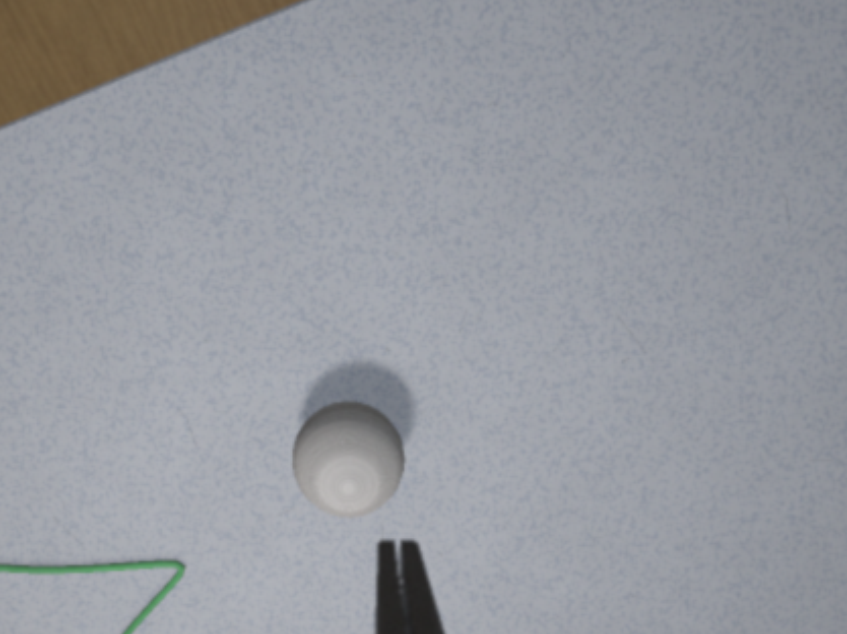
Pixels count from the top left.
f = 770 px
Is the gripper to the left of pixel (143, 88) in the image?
no
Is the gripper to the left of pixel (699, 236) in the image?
yes
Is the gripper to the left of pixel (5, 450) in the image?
no
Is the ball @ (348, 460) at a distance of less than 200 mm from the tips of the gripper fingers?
no
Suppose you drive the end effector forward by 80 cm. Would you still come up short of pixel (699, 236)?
no
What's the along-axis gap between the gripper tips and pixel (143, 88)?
33.1 cm
